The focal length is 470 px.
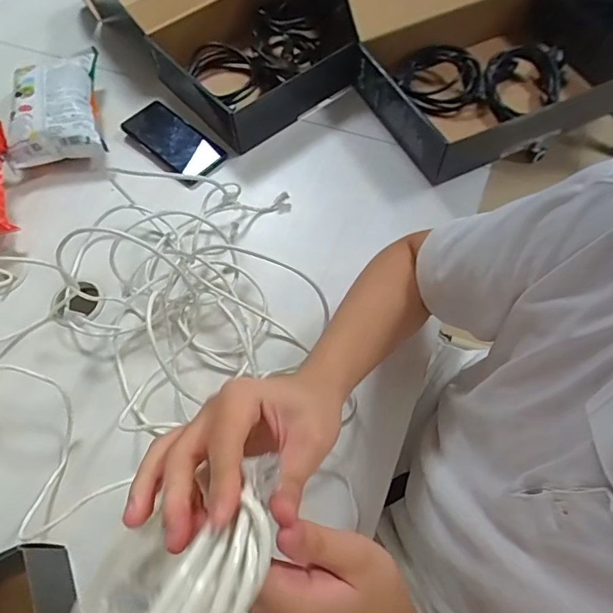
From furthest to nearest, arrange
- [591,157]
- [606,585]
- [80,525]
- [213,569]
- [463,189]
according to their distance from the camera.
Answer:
[591,157] > [463,189] > [80,525] > [606,585] > [213,569]

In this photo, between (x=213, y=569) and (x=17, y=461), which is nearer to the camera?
(x=213, y=569)

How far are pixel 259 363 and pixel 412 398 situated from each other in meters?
0.185

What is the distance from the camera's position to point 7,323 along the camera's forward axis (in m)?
0.602

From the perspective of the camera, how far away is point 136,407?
0.539m

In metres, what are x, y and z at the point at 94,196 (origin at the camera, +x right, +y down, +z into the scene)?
(-0.319, -0.166, 0.712)

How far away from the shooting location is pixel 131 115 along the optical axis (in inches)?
28.98

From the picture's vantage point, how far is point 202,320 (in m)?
0.584

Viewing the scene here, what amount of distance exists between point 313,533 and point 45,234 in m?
0.641

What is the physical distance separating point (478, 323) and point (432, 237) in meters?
0.100

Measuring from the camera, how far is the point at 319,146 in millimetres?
724

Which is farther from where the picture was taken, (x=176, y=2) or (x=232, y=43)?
(x=176, y=2)

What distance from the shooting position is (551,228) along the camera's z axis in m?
0.307

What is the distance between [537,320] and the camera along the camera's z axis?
1.056 ft

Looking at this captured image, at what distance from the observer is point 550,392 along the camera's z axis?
31.0 cm

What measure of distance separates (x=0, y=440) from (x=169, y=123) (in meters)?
0.492

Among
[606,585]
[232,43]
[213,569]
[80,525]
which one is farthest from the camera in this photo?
[232,43]

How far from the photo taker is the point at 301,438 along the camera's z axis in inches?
11.01

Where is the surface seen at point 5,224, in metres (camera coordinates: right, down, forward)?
(-0.398, -0.108, 0.626)

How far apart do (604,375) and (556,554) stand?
115 mm

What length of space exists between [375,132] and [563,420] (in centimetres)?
53.3

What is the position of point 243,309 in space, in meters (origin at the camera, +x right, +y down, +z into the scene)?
(-0.075, 0.004, 0.567)

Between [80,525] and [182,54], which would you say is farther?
[182,54]
